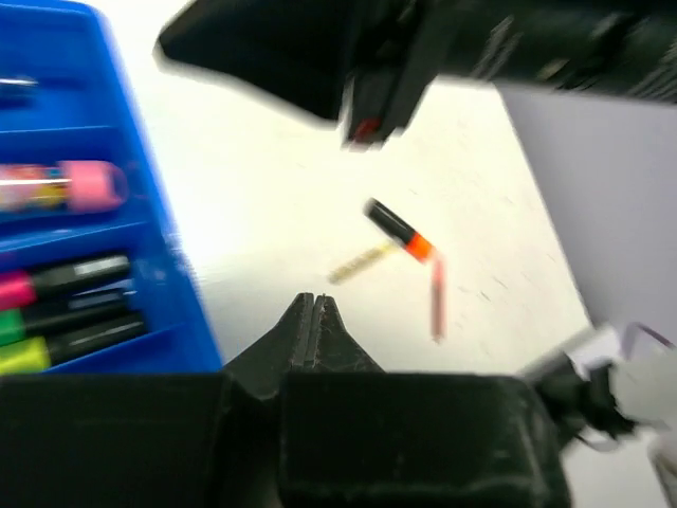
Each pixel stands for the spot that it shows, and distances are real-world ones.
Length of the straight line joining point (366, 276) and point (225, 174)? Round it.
20 cm.
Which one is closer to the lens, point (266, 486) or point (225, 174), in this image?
Point (266, 486).
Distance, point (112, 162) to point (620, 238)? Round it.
82 cm.
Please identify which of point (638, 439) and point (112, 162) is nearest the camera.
Point (112, 162).
